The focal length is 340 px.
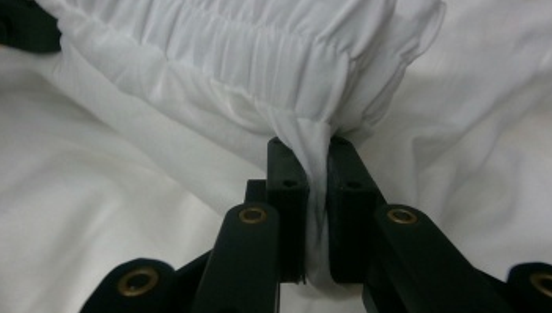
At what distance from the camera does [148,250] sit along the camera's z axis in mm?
177

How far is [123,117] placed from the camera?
0.461ft

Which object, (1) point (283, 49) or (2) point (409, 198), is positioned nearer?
(1) point (283, 49)

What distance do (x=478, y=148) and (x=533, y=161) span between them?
2.7 centimetres

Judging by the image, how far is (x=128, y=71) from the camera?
0.125 m

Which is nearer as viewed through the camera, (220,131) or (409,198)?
(220,131)

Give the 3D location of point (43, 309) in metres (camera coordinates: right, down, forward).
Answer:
(-0.114, 0.075, 0.166)

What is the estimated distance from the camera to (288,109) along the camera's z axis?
0.098m

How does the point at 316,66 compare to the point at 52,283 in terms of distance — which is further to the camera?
the point at 52,283

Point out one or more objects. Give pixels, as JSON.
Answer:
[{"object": "band", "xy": [216, 30]}]

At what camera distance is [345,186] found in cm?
7.8

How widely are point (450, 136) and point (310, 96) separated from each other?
0.428 feet

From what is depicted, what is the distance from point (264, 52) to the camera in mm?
97

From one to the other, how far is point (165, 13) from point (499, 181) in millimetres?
176

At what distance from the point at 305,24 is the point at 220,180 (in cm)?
6.1

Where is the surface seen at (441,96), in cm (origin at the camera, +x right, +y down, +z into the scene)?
(10.1, -3.7, 20.9)

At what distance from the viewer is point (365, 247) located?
0.078 metres

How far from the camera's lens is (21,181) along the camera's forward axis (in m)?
0.207
